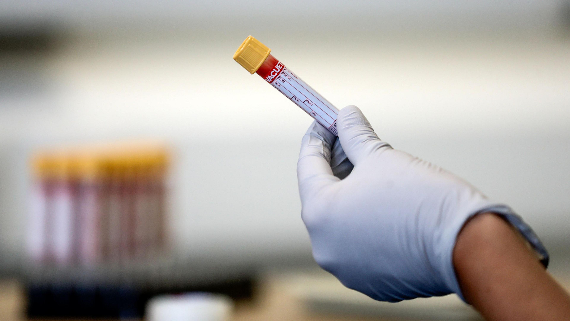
> Give me the depth of the white latex glove at column 386, row 212. Tell me briefly.
Its depth is about 10.0 in.
> Tell me if the yellow tube cap at column 251, row 54 is beyond 28 in from the camera.
No
> Estimate the distance between the camera and the test tube at column 286, row 81. Tell me briefly.
11.6 in, roughly.
> Which of the white label on tube at column 306, row 98 or the surface at column 524, row 257 is the shorter distance from the camera? Tell me briefly.
The surface at column 524, row 257 is closer.
> Which is closer: the surface at column 502, row 254, the surface at column 322, row 182? Tell me briefly.
the surface at column 502, row 254
> How far away from the viewer does the surface at column 411, row 214 sit? Tell me briefly.
Somewhere near 9.8 in.
> Any idea how far the test tube at column 286, row 81 is from the surface at column 502, row 254? Tell me briefly.
It comes to 5.6 in.
> Measure the yellow tube cap at column 251, row 54 to the white label on tube at column 306, row 98, straight line. Tell me briefly.
Estimated: 1.5 in.
